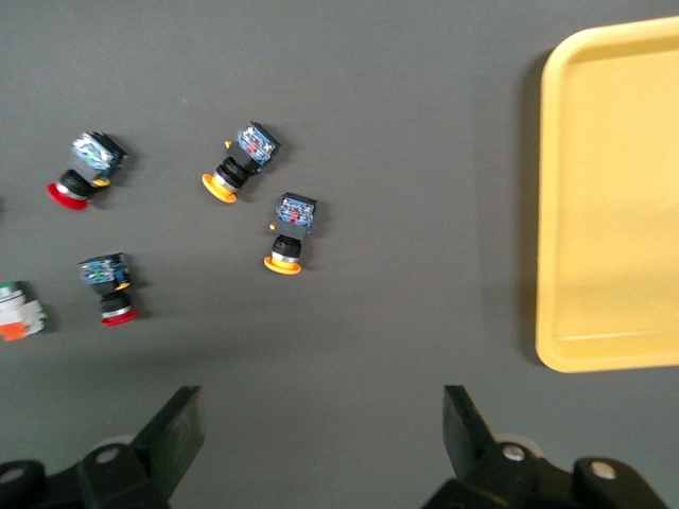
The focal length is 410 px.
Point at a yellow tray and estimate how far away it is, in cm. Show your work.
Location: (609, 143)
Opposite edges: (607, 27), (607, 369)
Size in pixels = 369 - 27 = 342 px
True size ~ 33.4 cm
Depth = focal length * true size / size in pixels = 410 * 33.4 / 342 = 40.0 cm
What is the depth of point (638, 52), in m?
0.36
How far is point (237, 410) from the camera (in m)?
0.52
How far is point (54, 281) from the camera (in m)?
0.48
